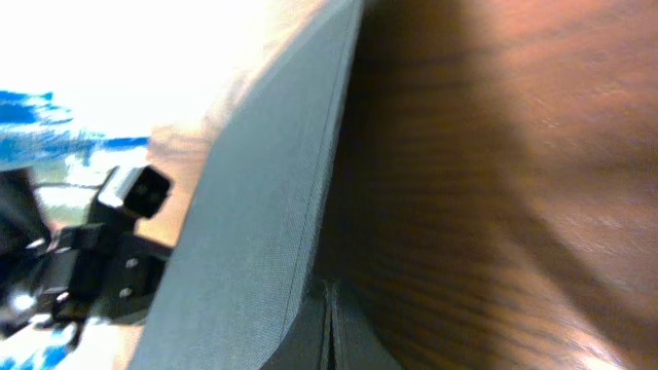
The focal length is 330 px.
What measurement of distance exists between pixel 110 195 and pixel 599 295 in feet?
1.033

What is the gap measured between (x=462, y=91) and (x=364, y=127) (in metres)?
0.059

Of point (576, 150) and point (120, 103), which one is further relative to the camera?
point (120, 103)

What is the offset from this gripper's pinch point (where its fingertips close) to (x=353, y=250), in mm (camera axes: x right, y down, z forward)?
(15, 1, 83)

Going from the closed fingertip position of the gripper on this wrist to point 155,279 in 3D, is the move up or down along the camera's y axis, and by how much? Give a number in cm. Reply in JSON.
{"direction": "down", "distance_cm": 4.1}

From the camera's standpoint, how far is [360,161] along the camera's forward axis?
0.184 meters

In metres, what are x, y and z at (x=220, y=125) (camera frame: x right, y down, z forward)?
(-0.126, -0.069, 0.397)

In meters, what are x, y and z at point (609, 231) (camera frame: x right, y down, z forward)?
(0.080, 0.014, 0.094)

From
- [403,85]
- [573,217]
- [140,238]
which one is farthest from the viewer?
[140,238]

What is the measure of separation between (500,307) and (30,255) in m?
0.332

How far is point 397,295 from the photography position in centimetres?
15.0

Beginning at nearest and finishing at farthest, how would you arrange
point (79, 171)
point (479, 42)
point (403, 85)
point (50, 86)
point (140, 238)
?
point (479, 42)
point (403, 85)
point (140, 238)
point (50, 86)
point (79, 171)

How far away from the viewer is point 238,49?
38.7cm

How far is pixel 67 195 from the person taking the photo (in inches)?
30.96

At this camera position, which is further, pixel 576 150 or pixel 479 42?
pixel 479 42

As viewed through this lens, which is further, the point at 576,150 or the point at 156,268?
the point at 156,268

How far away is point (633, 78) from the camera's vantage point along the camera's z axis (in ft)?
0.310

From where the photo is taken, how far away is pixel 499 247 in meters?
0.117

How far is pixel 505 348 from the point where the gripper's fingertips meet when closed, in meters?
0.066

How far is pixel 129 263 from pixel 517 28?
279 millimetres

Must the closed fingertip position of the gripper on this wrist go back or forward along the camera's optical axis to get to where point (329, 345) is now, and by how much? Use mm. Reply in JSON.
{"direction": "back", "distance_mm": 27}

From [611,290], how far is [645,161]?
0.119 feet

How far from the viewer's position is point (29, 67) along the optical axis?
2.218ft

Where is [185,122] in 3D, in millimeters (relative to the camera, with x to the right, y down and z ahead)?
(-232, -100, 549)

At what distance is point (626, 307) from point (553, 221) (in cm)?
2.8

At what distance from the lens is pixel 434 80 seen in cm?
15.1

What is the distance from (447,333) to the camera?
128 millimetres
